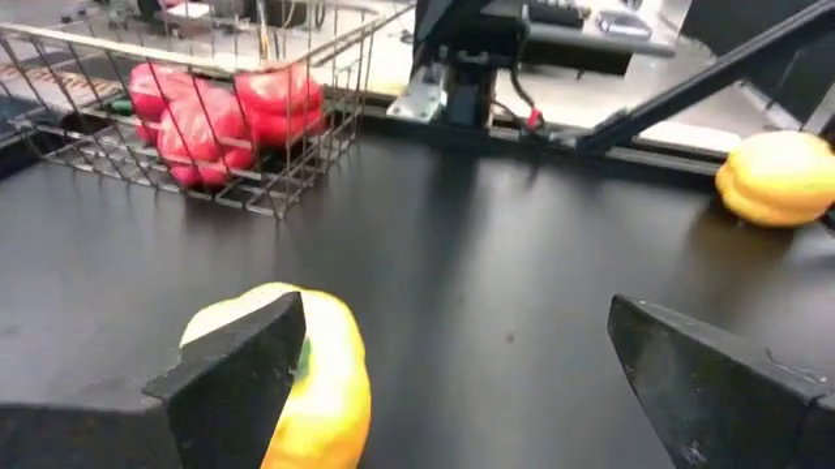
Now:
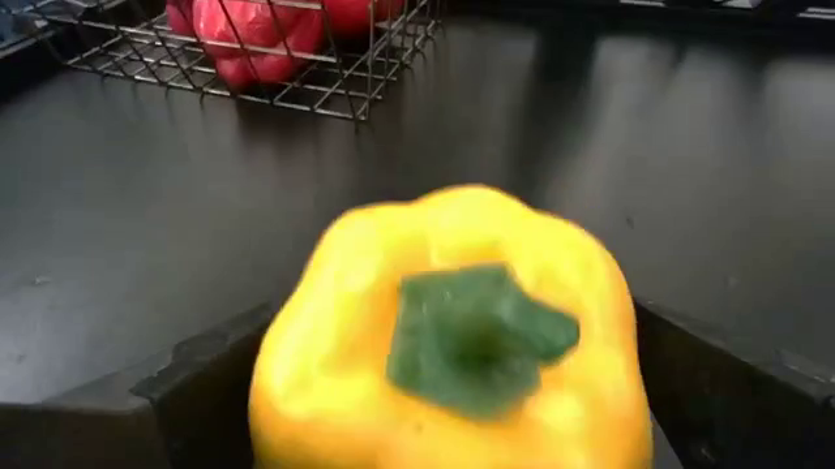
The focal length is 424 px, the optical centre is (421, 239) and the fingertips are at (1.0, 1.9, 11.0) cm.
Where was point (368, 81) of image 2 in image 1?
[287, 188]
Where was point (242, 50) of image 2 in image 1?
[192, 163]
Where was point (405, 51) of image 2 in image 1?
[323, 162]
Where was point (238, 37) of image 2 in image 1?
[189, 153]
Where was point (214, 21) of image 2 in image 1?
[173, 142]
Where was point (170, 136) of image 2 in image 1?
[127, 223]
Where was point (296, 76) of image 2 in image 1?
[234, 179]
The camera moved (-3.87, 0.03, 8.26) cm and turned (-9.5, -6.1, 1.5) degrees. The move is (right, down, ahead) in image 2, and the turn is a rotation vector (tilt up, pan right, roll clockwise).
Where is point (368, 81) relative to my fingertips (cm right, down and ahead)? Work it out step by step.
Match in image 1: (287, 188)
Lens distortion: small
Corrected for the turn = (287, 188) rotated by (9.5, 6.1, -1.5) degrees = (330, 120)
Parallax in y = 120 - 81 = 39 px
Pixels from centre = 120 - 239 = -119 px
Depth = (focal length · move down - pixels from centre · move ahead) / parallax = (424 · 0.03 - (-119) · 8.26) / 39 = (12.72 - (-982.94)) / 39 = 995.66 / 39 = 25.5 cm
Right of the camera = (x - centre x) · depth / focal length = (368 - 421) · 25.5 / 424 = -3.2 cm
Down from the camera = (y - centre y) · depth / focal length = (81 - 239) · 25.5 / 424 = -9.5 cm
From the fingertips = (right, down, depth) - fingertips = (-3.2, -9.5, 25.5) - (1.0, 1.9, 11.0) = (-4.2, -11.4, 14.5) cm
Would closing now pinch that exact spot? no
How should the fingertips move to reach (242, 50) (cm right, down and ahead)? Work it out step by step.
Match in image 1: (192, 163)
Lens distortion: small
Corrected for the turn = (192, 163) rotated by (9.5, 6.1, -1.5) degrees = (236, 99)
Parallax in y = 99 - 50 = 49 px
Pixels from centre = 99 - 239 = -140 px
Depth = (focal length · move down - pixels from centre · move ahead) / parallax = (424 · 0.03 - (-140) · 8.26) / 49 = (12.72 - (-1156.4)) / 49 = 1169.12 / 49 = 23.9 cm
Right of the camera ≈ -10.2 cm
Down from the camera ≈ -10.8 cm
From the fingertips = (right, down, depth) - fingertips = (-10.2, -10.8, 23.9) - (1.0, 1.9, 11.0) = (-11.2, -12.7, 12.9) cm
Would closing now pinch that exact spot? no
